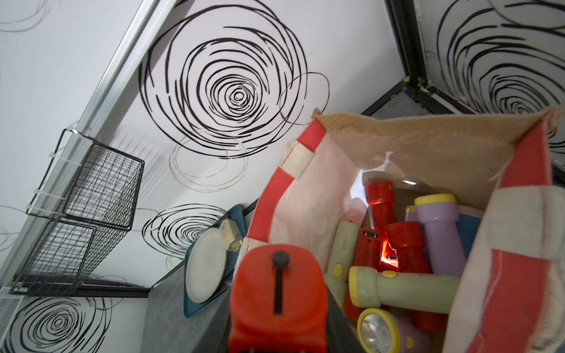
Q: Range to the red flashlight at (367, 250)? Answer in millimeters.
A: 311
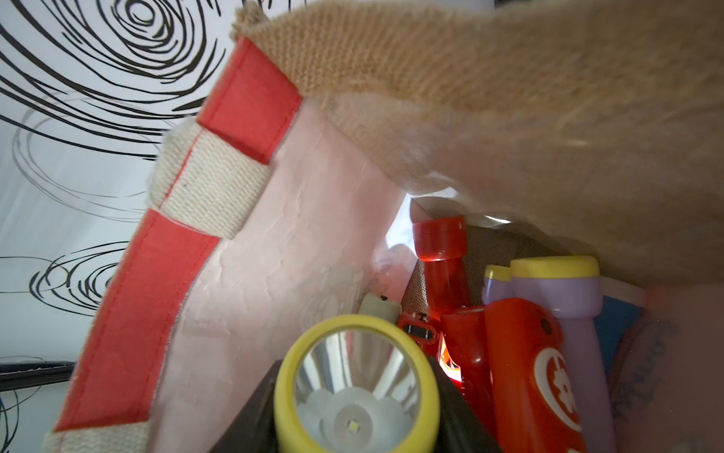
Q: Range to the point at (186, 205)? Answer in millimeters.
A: 102
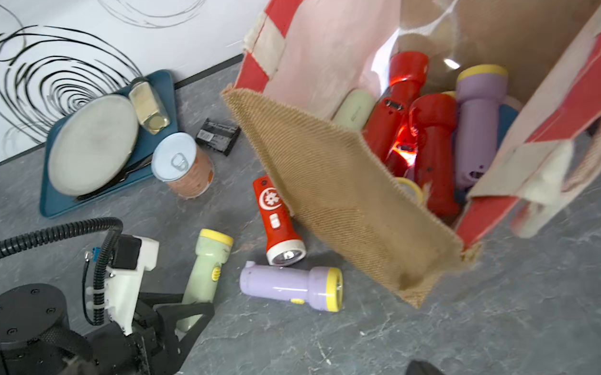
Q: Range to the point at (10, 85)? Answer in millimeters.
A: 542
